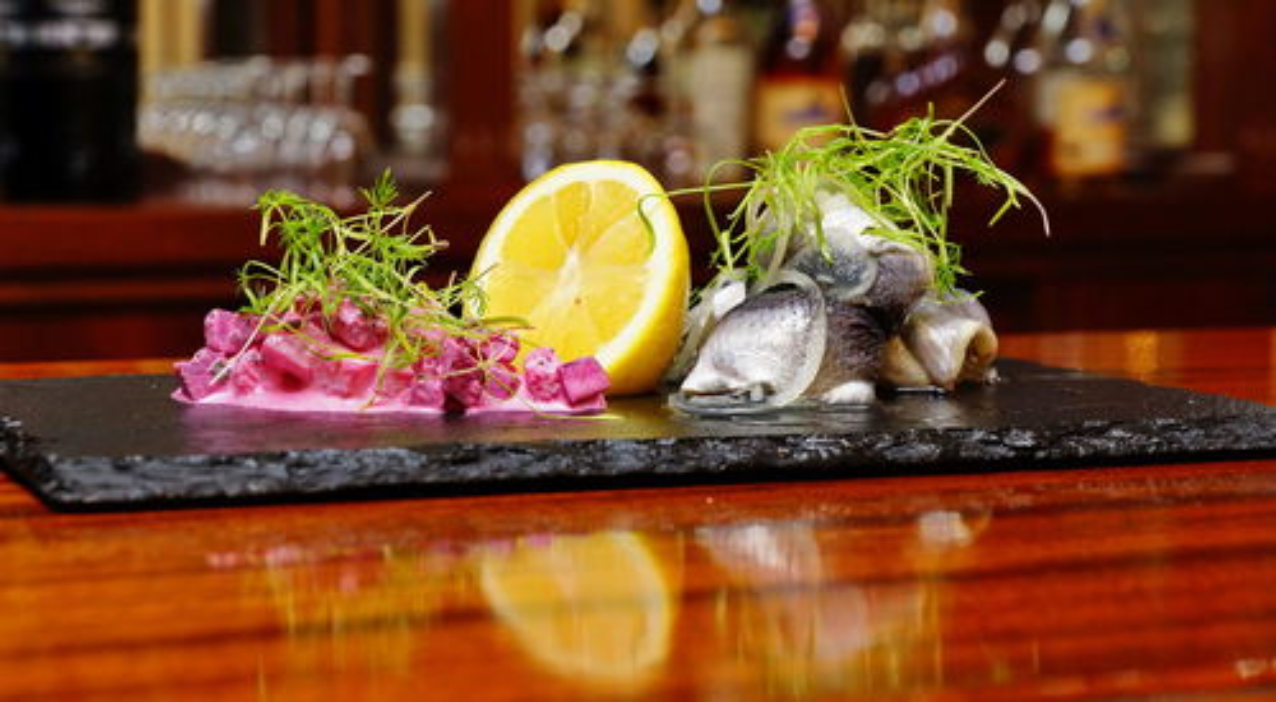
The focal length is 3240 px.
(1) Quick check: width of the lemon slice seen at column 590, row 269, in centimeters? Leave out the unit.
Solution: 6.5
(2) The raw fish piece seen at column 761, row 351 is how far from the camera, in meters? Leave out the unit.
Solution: 0.869
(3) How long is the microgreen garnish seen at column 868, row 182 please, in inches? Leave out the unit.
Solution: 3.8
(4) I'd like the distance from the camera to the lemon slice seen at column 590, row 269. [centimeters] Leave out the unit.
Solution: 94.0
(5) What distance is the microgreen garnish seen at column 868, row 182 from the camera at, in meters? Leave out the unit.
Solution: 0.939
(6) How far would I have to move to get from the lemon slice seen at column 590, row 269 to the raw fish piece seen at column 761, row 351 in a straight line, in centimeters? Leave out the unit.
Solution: 8.9
